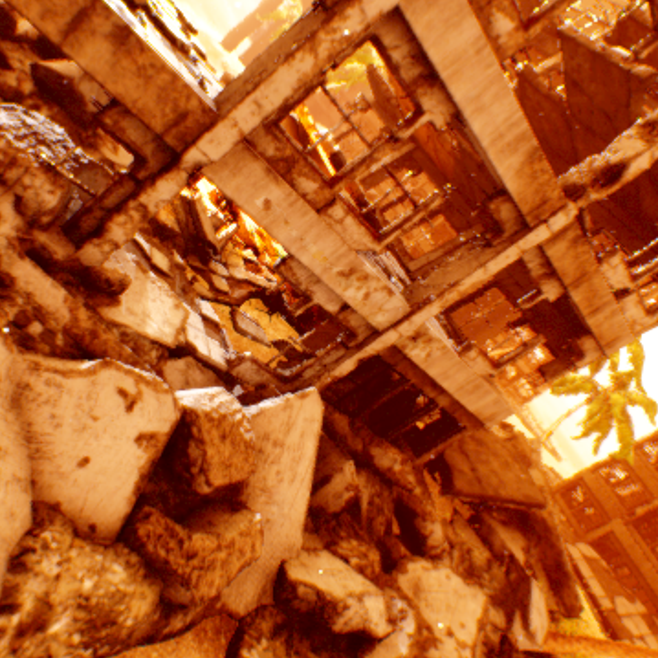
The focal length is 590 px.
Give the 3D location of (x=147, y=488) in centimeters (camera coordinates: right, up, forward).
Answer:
(-225, -193, 714)

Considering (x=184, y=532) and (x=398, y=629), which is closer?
(x=184, y=532)

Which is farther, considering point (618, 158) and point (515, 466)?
point (515, 466)

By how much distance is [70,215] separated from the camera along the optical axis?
7553 millimetres

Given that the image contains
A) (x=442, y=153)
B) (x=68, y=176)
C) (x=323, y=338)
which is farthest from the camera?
(x=442, y=153)

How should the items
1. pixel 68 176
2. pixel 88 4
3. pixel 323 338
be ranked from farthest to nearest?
1. pixel 323 338
2. pixel 68 176
3. pixel 88 4

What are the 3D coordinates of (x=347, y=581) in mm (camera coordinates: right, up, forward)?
(224, -3754, 9082)

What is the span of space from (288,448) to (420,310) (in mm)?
3279

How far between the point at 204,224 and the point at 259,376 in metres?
4.16

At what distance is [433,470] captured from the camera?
1709cm

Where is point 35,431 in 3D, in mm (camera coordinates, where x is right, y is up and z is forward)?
(-3192, -1095, 6180)

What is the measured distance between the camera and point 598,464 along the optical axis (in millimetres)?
42493

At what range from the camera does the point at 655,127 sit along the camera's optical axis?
936 cm

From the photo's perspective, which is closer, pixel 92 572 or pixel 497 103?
pixel 92 572

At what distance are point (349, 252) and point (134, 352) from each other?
3.52 m

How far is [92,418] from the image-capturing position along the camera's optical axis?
21.7ft

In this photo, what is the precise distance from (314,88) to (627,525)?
36130mm

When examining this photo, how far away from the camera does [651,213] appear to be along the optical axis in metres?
14.3

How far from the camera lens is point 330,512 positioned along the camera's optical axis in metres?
10.5

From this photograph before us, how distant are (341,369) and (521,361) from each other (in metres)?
52.1

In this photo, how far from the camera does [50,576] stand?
5722 millimetres

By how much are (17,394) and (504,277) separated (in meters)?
13.2

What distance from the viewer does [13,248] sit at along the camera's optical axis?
21.6 feet
